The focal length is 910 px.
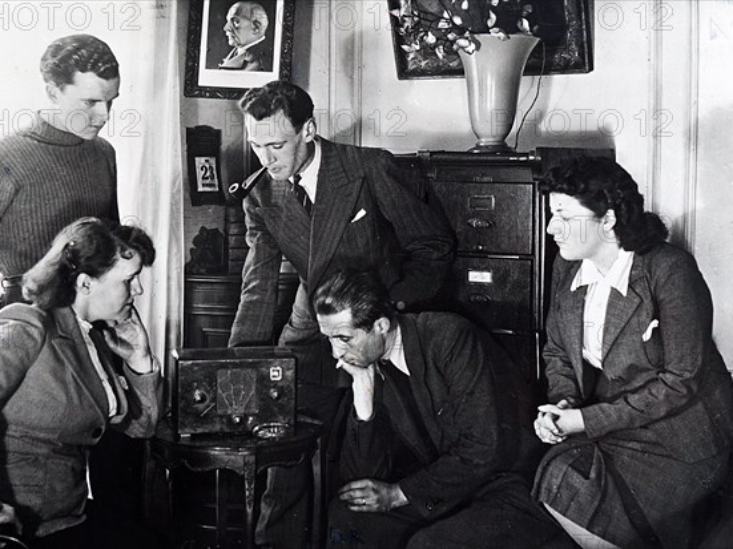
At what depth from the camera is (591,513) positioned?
224 centimetres

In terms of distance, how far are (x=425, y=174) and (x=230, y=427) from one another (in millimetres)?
847

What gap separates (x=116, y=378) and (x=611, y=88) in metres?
1.47

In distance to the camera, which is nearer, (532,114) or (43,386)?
(43,386)

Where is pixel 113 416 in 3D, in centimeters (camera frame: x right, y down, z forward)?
(-63, 35, 226)

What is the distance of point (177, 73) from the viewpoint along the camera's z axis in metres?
2.37

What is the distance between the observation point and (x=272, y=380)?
2308 mm

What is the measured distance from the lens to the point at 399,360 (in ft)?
7.81

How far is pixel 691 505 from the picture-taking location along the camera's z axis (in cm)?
222

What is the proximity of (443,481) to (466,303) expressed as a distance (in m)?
0.47

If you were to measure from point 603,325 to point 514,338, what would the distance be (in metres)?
0.24

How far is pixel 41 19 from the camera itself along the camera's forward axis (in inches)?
88.4

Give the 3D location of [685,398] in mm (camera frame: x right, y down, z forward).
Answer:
(765, 296, 2195)

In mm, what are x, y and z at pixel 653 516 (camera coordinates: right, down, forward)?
(695, 585, 2214)

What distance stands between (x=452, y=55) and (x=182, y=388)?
3.80 ft

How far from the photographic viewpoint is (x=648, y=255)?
2235 millimetres

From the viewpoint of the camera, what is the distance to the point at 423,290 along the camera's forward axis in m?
2.43

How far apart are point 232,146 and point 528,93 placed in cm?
82

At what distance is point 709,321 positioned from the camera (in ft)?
7.26
